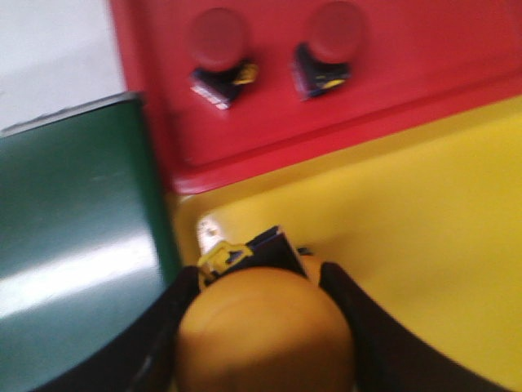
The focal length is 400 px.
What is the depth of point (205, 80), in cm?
28.0
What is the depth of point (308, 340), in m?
0.080
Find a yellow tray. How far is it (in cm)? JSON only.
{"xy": [416, 208], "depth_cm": 31.4}
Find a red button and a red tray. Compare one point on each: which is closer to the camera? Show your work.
Red button: pixel (218, 33), depth ≈ 24.3 cm
Red tray: pixel (437, 59), depth ≈ 33.0 cm
Depths: 24.3 < 33.0
Closer to the camera: red button
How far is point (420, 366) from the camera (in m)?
0.067
